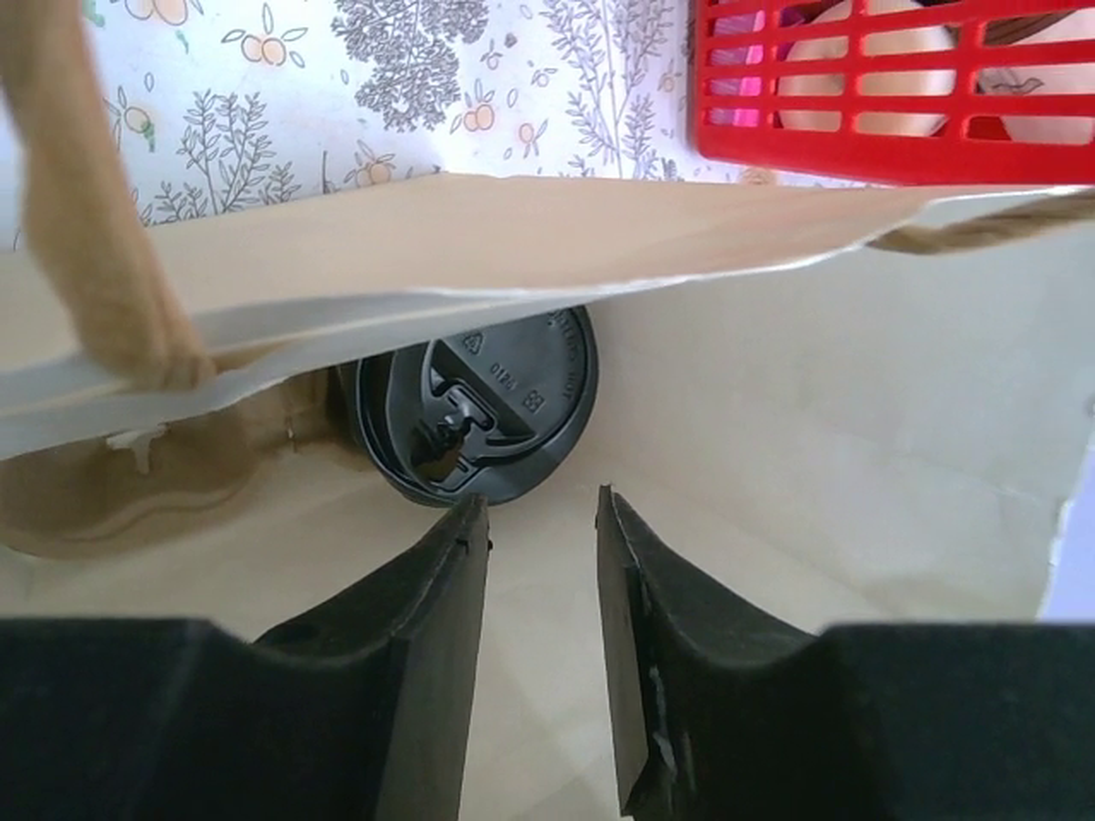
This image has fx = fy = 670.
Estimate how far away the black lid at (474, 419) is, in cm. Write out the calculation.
Real span ≈ 8.2 cm
Edge pixels: (360, 445), (594, 392)
Span in pixels = √((594 − 360)² + (445 − 392)²) = 240 px
Depth = focal length × real span / span in pixels = 670 × 8.2 / 240 = 22.9 cm
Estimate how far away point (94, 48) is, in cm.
23.4
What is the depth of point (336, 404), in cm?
27.3
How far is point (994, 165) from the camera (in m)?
0.241
